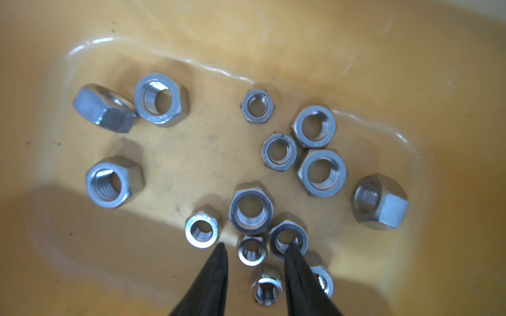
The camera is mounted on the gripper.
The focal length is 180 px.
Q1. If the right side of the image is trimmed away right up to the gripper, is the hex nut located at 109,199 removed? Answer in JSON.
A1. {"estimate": "no"}

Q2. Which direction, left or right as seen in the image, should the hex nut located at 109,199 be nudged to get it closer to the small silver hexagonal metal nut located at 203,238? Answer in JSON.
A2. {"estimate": "right"}

